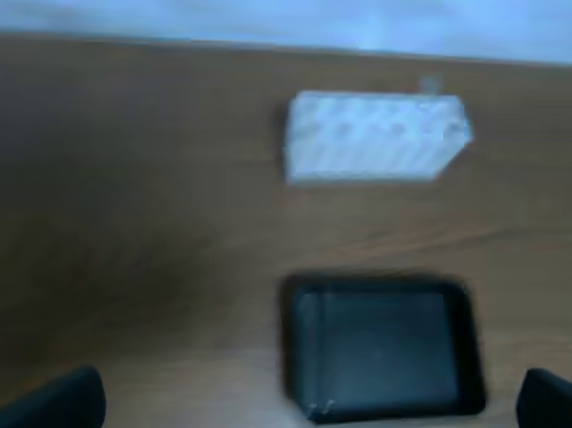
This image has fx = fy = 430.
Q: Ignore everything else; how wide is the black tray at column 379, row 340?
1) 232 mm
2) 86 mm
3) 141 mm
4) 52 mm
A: 3) 141 mm
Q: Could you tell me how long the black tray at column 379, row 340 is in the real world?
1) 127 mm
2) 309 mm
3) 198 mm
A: 3) 198 mm
